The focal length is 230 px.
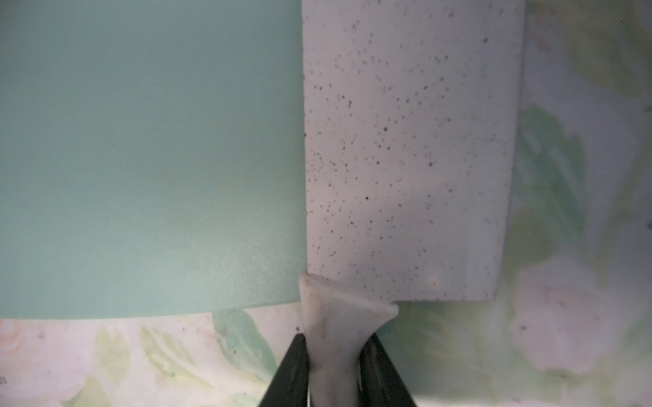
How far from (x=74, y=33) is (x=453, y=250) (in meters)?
0.157

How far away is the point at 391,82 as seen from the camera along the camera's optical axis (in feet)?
0.253

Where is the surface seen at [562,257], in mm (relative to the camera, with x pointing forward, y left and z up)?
(81, -84, -16)

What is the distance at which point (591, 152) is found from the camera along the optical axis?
7.4cm

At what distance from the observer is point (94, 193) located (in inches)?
3.77

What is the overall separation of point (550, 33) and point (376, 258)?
8.6 cm

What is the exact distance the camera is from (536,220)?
0.080 metres

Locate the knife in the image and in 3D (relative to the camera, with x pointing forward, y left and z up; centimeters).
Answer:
(405,158), at (8.0, -2.7, 1.6)

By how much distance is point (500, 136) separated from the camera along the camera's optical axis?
7.6 cm

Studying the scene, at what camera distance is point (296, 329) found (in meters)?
0.099

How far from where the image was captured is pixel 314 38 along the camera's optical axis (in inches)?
3.02

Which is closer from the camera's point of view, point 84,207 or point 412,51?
point 412,51

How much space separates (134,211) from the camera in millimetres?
95

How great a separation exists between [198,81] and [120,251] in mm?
77

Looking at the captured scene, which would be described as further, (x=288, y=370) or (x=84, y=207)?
(x=84, y=207)

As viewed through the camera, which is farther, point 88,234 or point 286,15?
point 88,234

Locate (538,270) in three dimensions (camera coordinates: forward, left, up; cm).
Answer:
(8.3, -7.7, -2.1)
